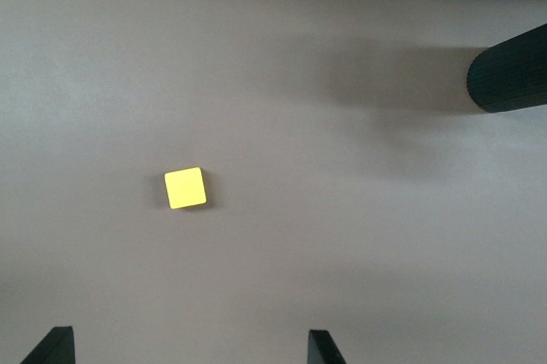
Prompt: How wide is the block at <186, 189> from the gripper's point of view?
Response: roughly 5.3 cm

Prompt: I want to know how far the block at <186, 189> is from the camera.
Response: roughly 54.6 cm

